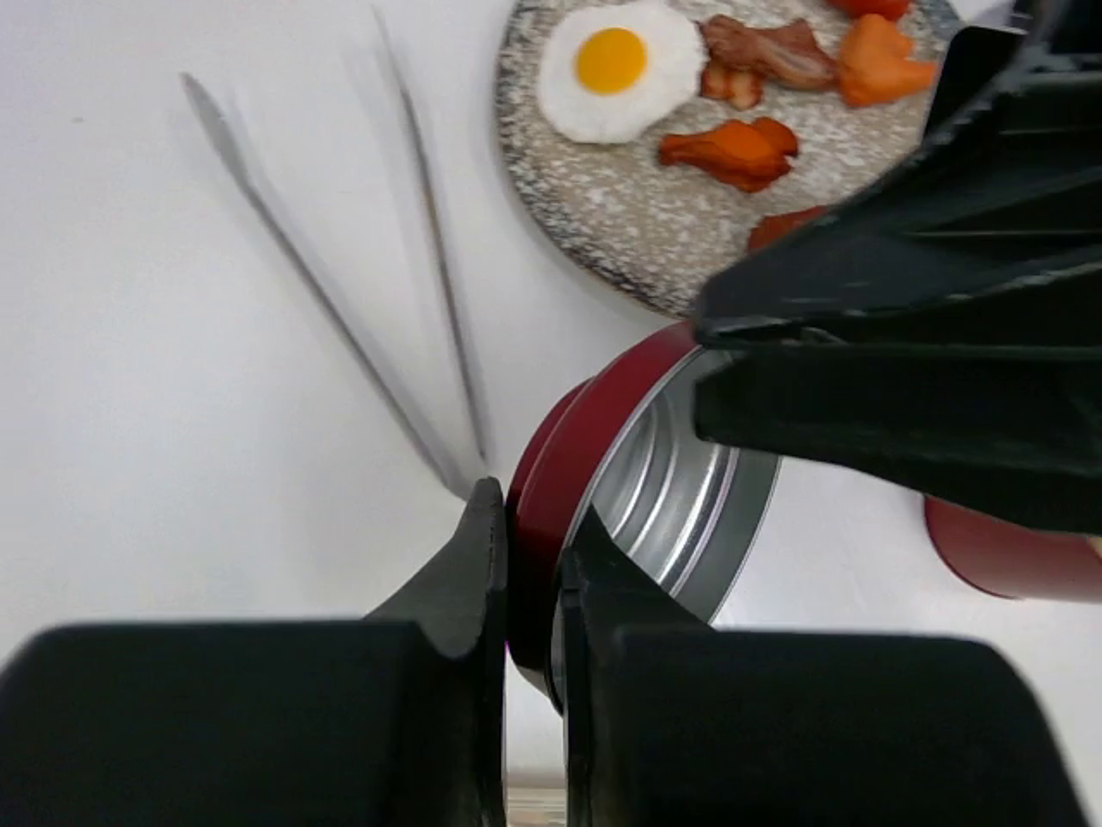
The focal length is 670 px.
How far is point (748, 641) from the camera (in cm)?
4.1
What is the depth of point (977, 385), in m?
0.112
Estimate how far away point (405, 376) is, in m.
0.354
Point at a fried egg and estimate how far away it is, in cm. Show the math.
Pixel: (622, 68)
Opposite edges: (539, 71), (699, 71)
Apparent span = 699 - 539 = 160 px
Actual span: about 8.9 cm
Distance = focal length * actual span / apparent span = 670 * 8.9 / 160 = 37.3 cm
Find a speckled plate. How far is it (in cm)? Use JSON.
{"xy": [644, 224], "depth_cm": 36.8}
